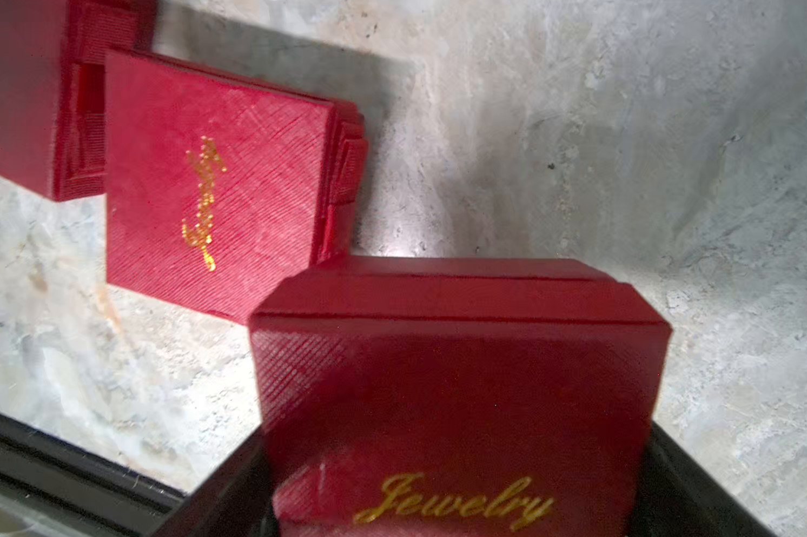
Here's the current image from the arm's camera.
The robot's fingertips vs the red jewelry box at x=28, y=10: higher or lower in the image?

In the image, the robot's fingertips appear lower than the red jewelry box at x=28, y=10.

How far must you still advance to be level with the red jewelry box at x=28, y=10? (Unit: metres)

0.077m.

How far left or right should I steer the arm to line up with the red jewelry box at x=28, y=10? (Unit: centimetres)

14.5cm to the left or so.

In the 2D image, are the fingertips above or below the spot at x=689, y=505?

In the 2D image, the fingertips are above the spot at x=689, y=505.

